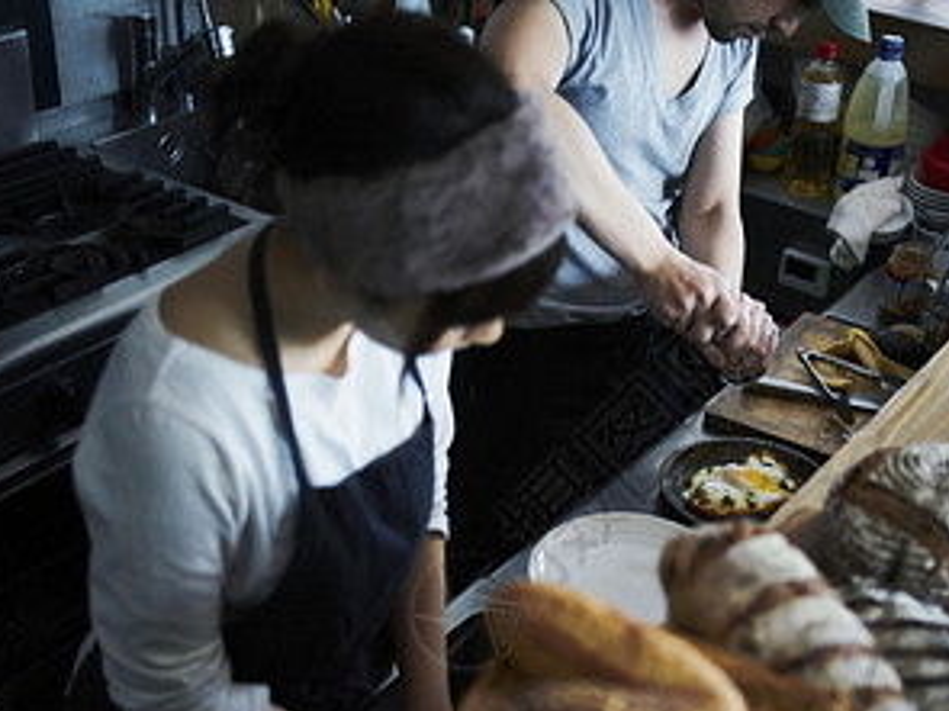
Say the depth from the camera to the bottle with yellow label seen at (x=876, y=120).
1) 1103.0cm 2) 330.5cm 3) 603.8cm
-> 2) 330.5cm
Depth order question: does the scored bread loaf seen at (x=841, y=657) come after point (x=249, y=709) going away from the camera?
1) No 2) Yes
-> 1) No
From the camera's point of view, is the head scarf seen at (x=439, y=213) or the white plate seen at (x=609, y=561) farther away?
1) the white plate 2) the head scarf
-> 1) the white plate
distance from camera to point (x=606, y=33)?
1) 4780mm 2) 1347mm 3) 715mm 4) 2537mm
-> 4) 2537mm
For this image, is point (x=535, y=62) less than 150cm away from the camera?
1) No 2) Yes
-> 1) No
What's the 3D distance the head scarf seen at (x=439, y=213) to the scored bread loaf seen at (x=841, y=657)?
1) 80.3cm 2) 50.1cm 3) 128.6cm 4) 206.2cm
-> 2) 50.1cm
